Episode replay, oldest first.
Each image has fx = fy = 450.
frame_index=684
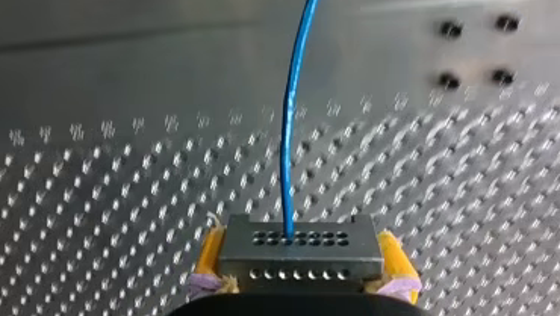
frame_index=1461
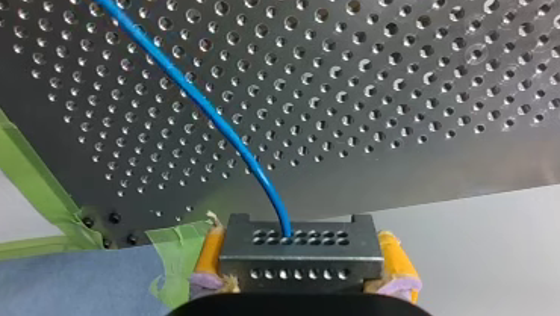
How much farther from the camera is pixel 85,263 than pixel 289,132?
24.1 cm
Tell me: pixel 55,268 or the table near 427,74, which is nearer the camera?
The table near 427,74
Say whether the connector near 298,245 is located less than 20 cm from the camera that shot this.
Yes
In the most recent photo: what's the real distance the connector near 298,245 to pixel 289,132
23.7 cm
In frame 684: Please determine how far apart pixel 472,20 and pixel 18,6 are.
24.6 cm
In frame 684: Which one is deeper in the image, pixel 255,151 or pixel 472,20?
Pixel 255,151
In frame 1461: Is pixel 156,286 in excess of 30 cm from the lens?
Yes
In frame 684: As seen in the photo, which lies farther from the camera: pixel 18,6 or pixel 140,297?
Pixel 140,297
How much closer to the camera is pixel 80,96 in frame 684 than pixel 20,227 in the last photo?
18.3 cm
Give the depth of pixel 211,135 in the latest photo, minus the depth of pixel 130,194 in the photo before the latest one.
5.1 cm
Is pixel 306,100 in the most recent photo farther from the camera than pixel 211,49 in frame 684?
Yes
